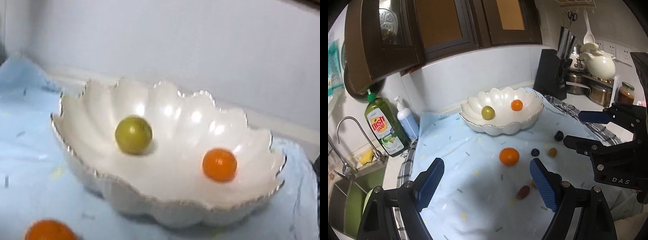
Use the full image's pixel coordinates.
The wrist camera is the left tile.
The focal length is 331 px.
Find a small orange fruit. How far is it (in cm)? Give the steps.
Location: (219, 164)
Endpoints: (201, 165), (237, 165)
Apparent size = 237 - 201 = 36 px
True size ≈ 4.5 cm
Distance from the camera = focal length × true size / apparent size = 331 × 4.5 / 36 = 41.4 cm
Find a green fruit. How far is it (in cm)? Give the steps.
Location: (134, 134)
Endpoints: (133, 115), (133, 155)
Apparent size = 155 - 115 = 40 px
True size ≈ 5.0 cm
Distance from the camera = focal length × true size / apparent size = 331 × 5.0 / 40 = 41.4 cm
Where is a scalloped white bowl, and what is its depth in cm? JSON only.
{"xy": [184, 210], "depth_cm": 27.6}
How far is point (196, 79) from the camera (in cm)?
49.8
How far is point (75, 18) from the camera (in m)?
0.484
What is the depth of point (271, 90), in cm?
47.6
